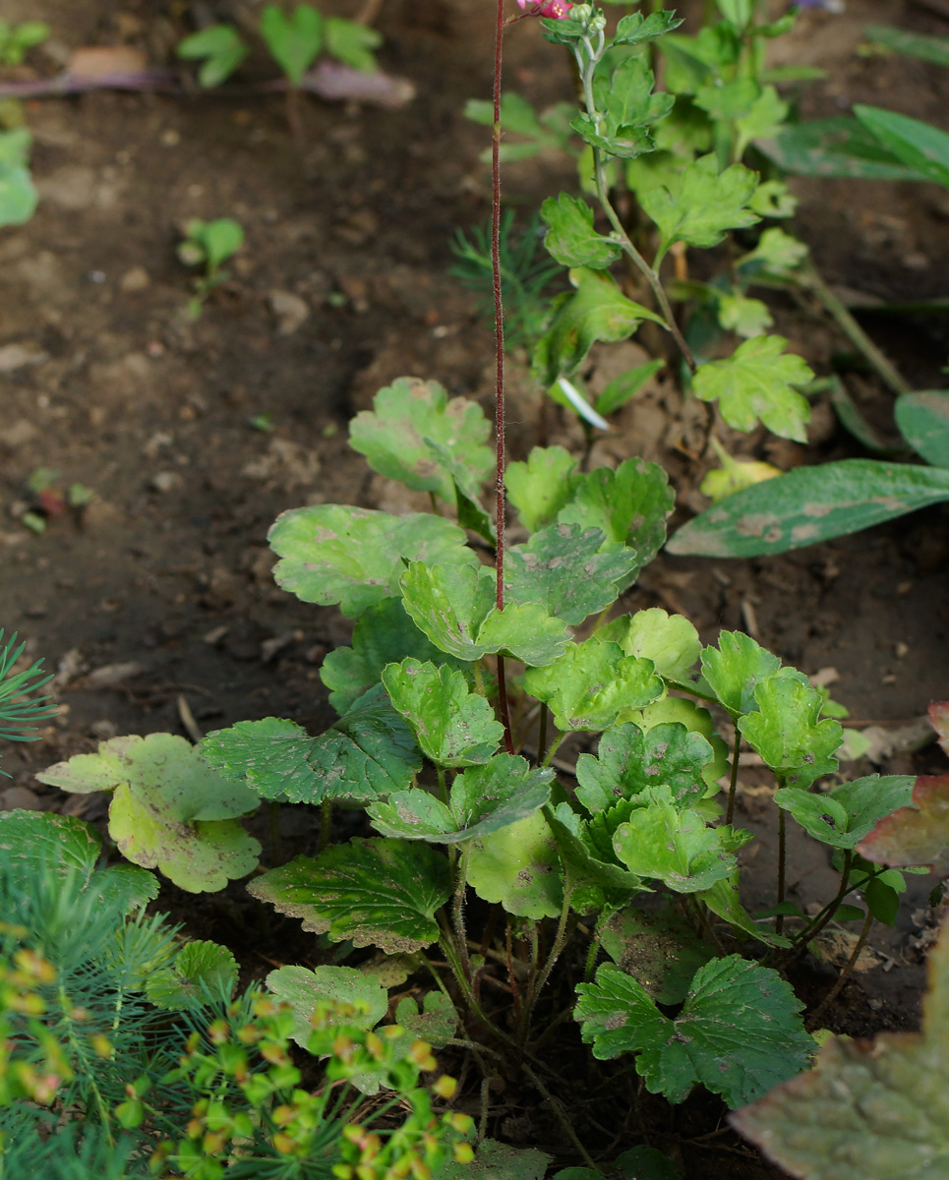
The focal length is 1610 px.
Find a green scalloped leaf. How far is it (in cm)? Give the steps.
Position in the image: (706, 1031)
Edges: (576, 1019), (812, 1039)
Apparent size = √((812 - 576)² + (1039 - 1019)²) = 237 px
True size ≈ 5.9 cm
Depth = focal length · true size / apparent size = 1610 · 5.9 / 237 = 40.1 cm
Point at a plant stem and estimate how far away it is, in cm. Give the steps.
Position in the image: (614, 216)
Edges: (576, 51), (691, 372)
Apparent size = √((691 - 576)² + (372 - 51)²) = 341 px
True size ≈ 10.6 cm
Depth = focal length · true size / apparent size = 1610 · 10.6 / 341 = 50.0 cm
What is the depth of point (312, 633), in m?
0.594
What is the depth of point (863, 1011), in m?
0.460
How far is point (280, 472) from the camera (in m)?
0.657
